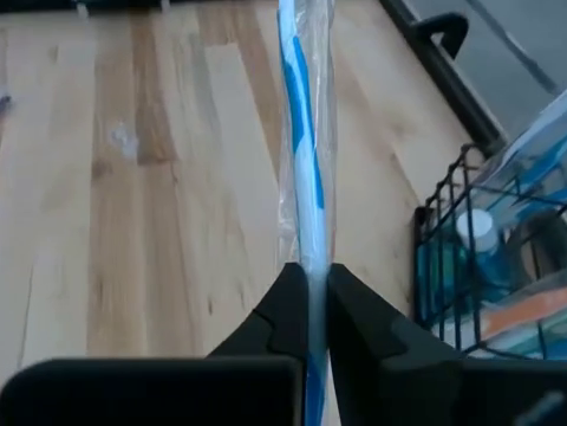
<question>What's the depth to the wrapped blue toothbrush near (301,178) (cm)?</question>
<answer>10.4 centimetres</answer>
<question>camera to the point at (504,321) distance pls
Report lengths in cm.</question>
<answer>22.7 centimetres</answer>
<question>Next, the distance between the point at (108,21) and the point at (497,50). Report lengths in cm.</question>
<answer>208.8 centimetres</answer>
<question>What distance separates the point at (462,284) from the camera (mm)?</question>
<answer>276 millimetres</answer>
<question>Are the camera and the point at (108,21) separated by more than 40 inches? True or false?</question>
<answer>false</answer>
